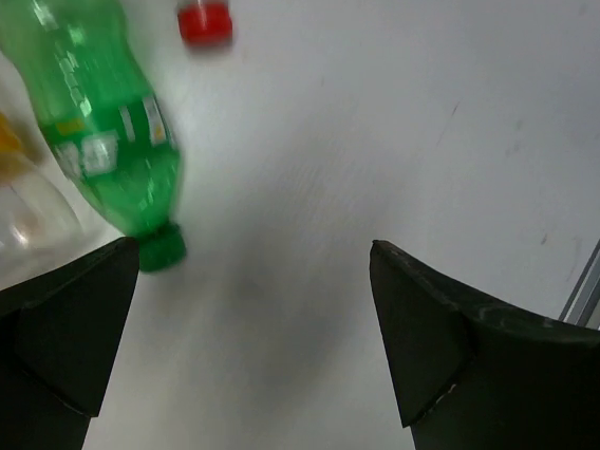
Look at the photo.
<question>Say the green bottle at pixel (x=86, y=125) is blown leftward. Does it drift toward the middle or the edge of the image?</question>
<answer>the edge</answer>
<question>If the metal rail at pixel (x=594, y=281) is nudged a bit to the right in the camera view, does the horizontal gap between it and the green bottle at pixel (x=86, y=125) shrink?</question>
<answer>no</answer>
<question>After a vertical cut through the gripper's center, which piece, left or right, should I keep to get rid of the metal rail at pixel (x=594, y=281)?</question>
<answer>left</answer>
